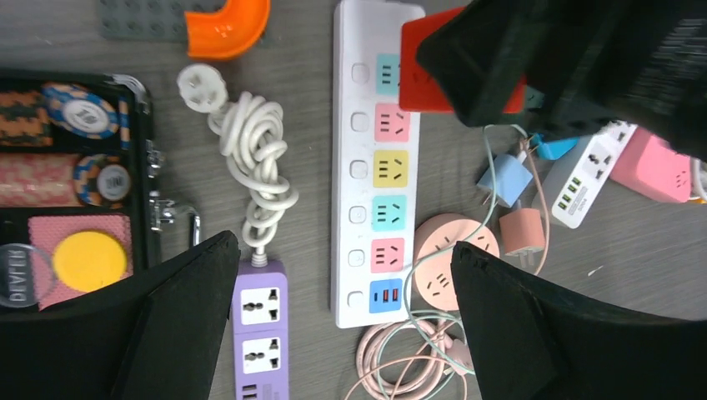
<question>what sideways move puts the gripper in line with the light blue plug at pixel 513,177 (centimetres)? Positive means right.</question>
<answer>17.3</answer>
<question>How far to go forward till I'm level with the light blue plug at pixel 513,177 (centimetres)?</question>
<answer>18.1</answer>
